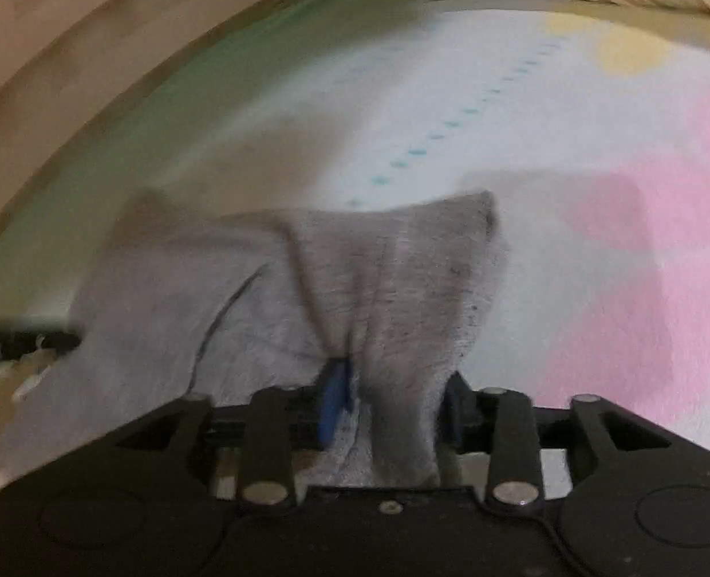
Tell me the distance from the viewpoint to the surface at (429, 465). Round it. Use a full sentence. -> The surface at (429, 465) lies at roughly 12 cm from the camera.
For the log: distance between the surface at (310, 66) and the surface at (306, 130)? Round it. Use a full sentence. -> The vector from the surface at (310, 66) to the surface at (306, 130) has a length of 15 cm.
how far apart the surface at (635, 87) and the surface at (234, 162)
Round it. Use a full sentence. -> Measured point to point, the surface at (635, 87) and the surface at (234, 162) are 34 cm apart.
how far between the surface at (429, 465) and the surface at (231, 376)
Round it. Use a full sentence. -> The surface at (429, 465) and the surface at (231, 376) sit about 9 cm from each other.
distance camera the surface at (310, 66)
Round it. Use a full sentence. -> The camera is separated from the surface at (310, 66) by 44 cm.
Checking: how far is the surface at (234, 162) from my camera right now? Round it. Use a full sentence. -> The z-distance from the camera to the surface at (234, 162) is 36 cm.
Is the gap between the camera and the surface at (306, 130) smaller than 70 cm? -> Yes.
